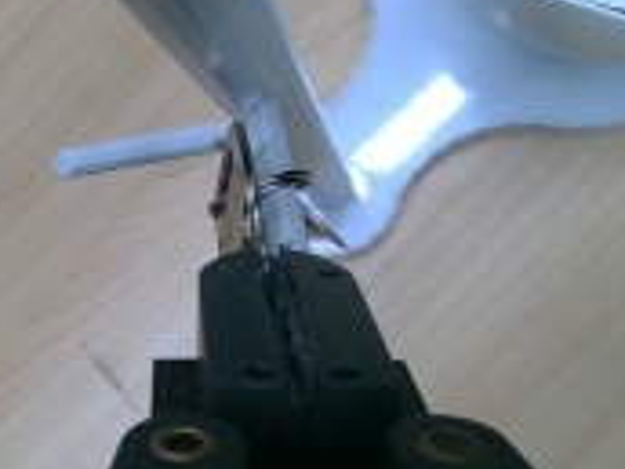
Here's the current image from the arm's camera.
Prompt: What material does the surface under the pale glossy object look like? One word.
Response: Wood

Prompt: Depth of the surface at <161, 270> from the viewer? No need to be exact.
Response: About 35 centimetres.

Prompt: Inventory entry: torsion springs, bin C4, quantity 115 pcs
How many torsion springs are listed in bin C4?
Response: The entry lists 115 pieces.

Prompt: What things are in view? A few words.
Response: Black gripper, pale glossy object with a thin rod, metal spring, wood-look surface

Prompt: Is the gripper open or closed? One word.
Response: Closed

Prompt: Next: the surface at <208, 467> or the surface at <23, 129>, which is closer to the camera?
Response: The surface at <208, 467>.

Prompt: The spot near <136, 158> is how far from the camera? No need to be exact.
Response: About 19 centimetres.

